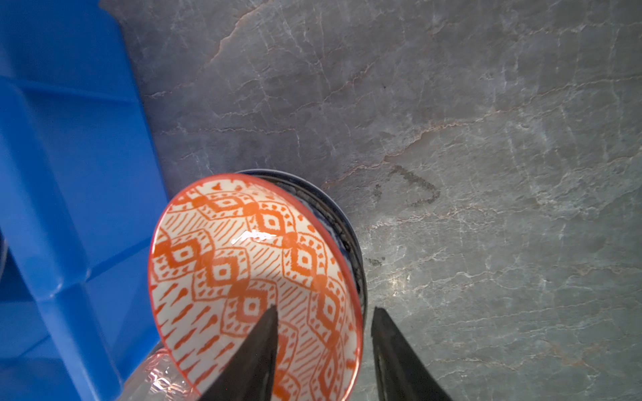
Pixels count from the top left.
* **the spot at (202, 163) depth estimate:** 7.4 inches
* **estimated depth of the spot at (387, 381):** 3.1 inches
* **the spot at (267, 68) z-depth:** 6.5 inches
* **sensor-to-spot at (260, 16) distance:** 6.2 inches
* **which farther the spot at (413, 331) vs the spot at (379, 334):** the spot at (413, 331)
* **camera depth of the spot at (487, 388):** 8.3 inches
